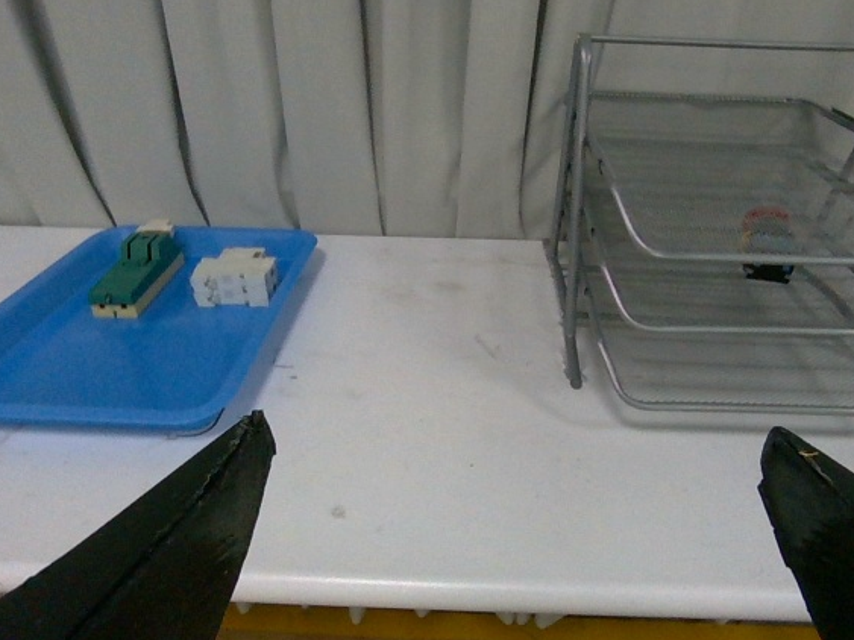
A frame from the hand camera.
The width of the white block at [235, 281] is 8.4 cm.
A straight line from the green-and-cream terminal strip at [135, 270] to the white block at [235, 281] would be 11.5 cm long.
